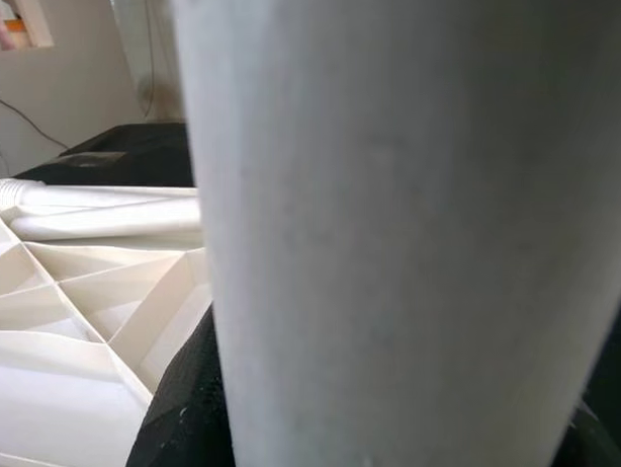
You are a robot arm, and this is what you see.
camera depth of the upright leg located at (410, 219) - 47 mm
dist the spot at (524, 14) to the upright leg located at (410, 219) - 23 mm
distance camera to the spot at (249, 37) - 44 mm
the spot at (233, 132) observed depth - 50 mm
